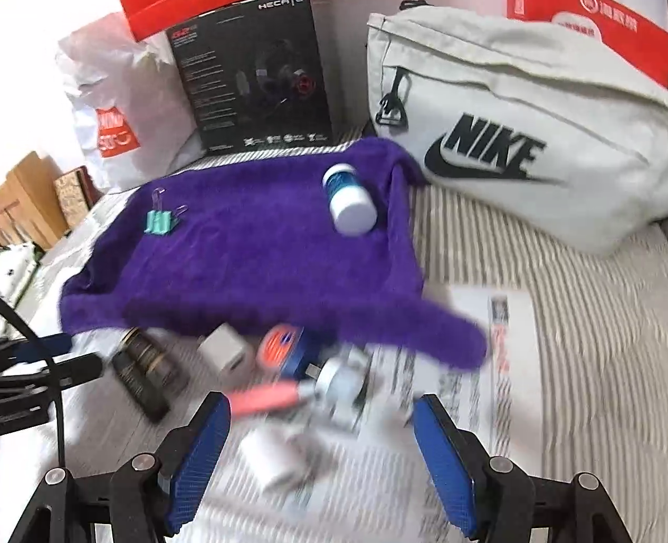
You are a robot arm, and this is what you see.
Say how much deeper the point at <495, 266> sits than the point at <570, 488>. [m] Answer: 0.195
Which is further into the scene, the point at <239, 524> or the point at <107, 296>? Answer: point at <107, 296>
Checking: how far is the point at <186, 447> from my camera right now, in m? Answer: 0.073
Which has the lower depth value, the point at <413, 79> or the point at <357, 70>? Answer: point at <413, 79>
need distance the point at <495, 266> to the point at <239, 524>
[m] Answer: 0.266
